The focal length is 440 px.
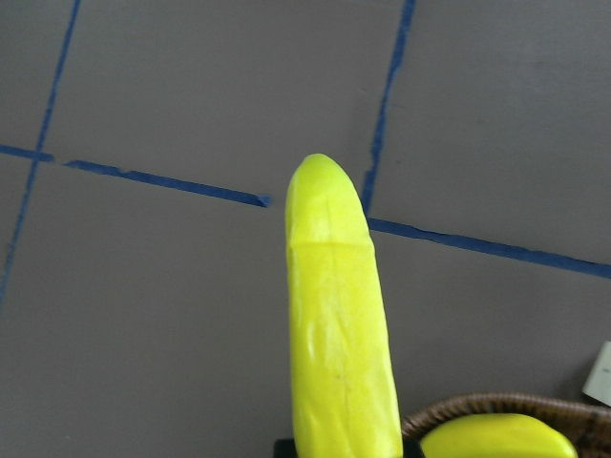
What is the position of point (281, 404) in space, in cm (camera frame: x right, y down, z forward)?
(-2.3, 15.6, 38.9)

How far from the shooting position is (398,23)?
399mm

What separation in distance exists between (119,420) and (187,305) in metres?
0.136

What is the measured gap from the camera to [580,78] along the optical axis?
0.345 m

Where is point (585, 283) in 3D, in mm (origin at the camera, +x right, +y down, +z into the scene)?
(207, 42, 326)

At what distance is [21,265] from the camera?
50.7cm

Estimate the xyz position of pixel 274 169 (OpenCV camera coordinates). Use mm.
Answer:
(-31, -55, 420)

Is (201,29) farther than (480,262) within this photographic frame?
Yes

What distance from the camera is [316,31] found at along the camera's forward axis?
42.5 cm

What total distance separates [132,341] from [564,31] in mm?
481

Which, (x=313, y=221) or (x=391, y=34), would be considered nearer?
(x=313, y=221)

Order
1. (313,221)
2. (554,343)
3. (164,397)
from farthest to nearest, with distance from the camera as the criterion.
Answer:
(164,397), (554,343), (313,221)

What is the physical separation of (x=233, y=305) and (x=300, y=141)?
0.547 ft

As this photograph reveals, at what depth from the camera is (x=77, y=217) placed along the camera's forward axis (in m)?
0.489

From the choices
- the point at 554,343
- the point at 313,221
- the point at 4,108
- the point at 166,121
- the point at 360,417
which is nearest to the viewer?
the point at 360,417

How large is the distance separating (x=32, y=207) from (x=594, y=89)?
57.4 cm

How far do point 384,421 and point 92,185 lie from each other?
45.9 cm

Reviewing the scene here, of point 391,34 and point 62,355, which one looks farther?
point 62,355

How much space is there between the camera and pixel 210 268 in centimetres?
42.8

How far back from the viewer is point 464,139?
1.206ft

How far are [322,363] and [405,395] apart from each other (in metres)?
0.256

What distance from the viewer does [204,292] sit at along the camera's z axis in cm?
42.7

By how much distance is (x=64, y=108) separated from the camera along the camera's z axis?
1.697 feet
